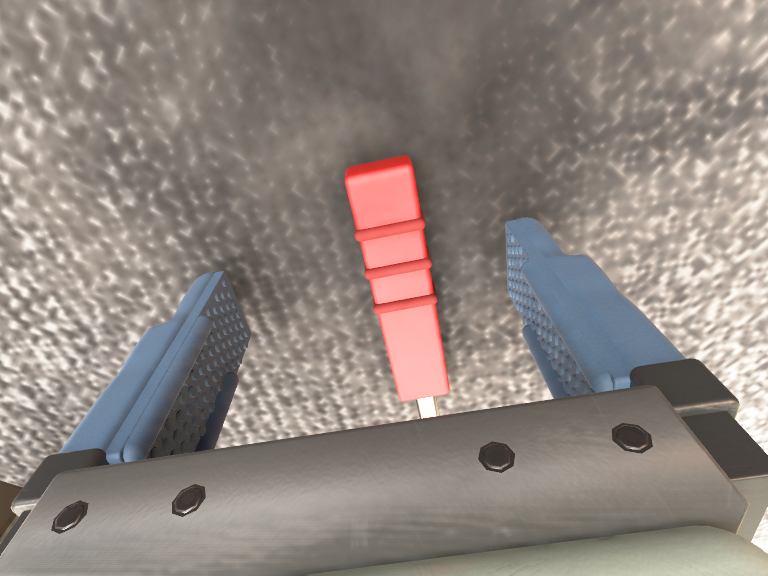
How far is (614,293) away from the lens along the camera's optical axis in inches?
3.94

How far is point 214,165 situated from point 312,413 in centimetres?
11.7

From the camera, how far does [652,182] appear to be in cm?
15.1

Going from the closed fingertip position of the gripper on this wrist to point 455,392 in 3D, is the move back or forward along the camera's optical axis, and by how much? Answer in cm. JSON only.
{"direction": "forward", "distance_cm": 4.6}

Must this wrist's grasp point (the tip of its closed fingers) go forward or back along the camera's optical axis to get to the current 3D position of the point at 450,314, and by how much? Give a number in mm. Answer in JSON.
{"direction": "forward", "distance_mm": 24}

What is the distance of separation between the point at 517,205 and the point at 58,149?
0.151 meters

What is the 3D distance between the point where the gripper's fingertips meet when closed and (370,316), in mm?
27

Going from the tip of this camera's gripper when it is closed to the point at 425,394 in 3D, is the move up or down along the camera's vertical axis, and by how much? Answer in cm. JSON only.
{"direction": "down", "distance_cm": 4.7}

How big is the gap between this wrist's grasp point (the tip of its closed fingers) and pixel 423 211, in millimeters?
31

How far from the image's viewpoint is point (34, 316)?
6.72 inches

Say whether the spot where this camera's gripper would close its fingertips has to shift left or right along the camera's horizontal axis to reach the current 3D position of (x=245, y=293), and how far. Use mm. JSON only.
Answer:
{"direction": "left", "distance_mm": 48}

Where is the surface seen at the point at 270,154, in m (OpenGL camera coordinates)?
(-0.037, 0.043, -0.142)

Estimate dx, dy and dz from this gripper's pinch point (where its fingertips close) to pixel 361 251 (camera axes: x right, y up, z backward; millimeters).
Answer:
(-3, 11, -8)

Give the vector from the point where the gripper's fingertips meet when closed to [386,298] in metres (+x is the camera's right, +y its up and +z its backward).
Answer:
(0.006, -0.006, -0.006)

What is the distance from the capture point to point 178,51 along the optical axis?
0.126 meters

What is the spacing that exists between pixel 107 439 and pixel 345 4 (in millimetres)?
123

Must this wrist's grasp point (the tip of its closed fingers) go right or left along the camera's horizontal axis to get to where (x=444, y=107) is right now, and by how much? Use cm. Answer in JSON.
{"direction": "right", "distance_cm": 2.4}

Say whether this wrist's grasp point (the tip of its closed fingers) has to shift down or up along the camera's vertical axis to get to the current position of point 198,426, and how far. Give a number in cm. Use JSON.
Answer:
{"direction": "down", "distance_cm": 3.9}

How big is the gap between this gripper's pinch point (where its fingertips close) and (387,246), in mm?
14

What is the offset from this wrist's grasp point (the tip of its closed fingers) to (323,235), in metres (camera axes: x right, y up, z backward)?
(-0.017, 0.016, -0.004)
